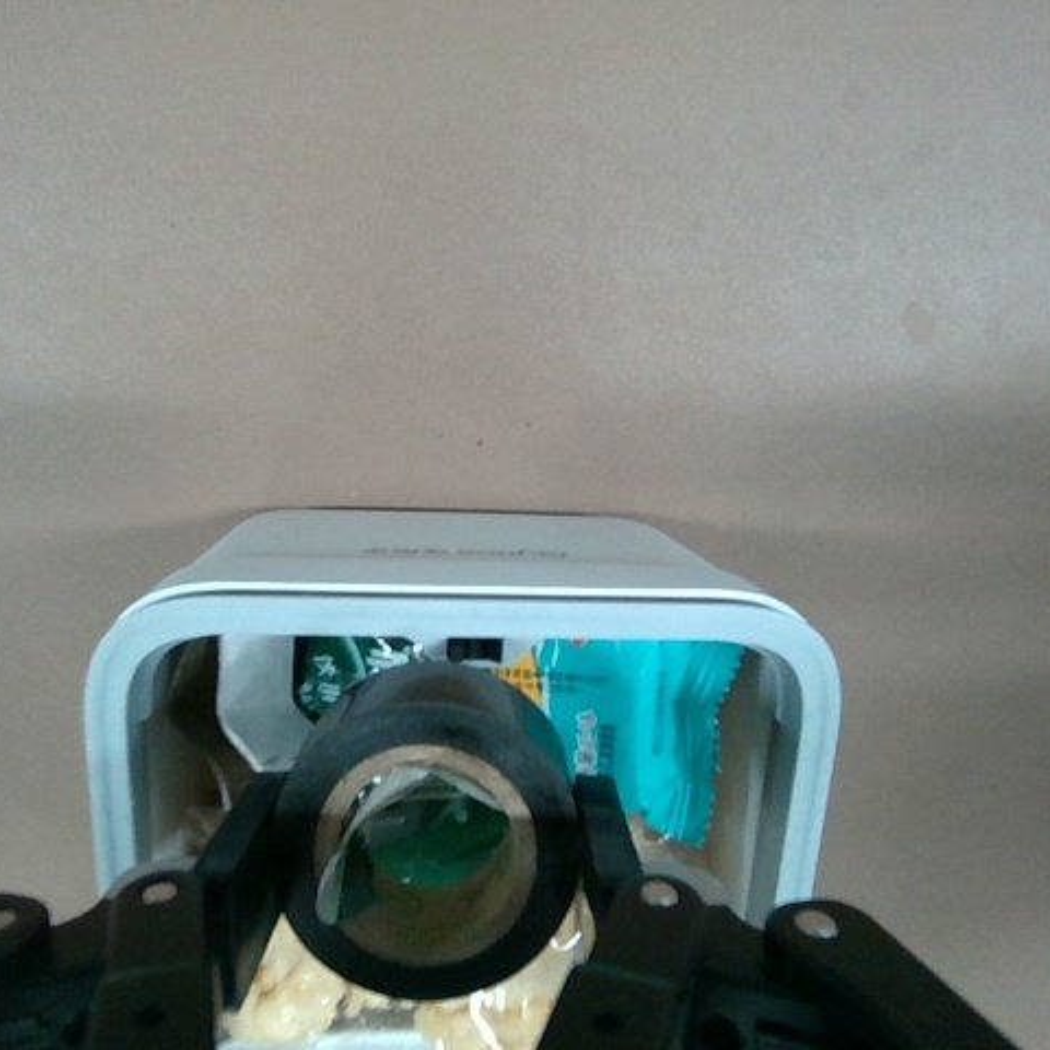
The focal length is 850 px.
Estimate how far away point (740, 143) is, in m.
0.259
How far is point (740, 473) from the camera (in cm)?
28.0
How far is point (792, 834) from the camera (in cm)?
17.1
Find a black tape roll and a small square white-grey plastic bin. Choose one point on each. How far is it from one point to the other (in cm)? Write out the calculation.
Black tape roll: pixel (436, 941), depth ≈ 13.6 cm
Small square white-grey plastic bin: pixel (401, 574), depth ≈ 17.2 cm
Gap across the image ≈ 5.8 cm
Depth gap = 17.2 - 13.6 = 3.6 cm
Total distance = √(gap across the image² + depth gap²) = √(5.8² + 3.6²) = 6.8 cm
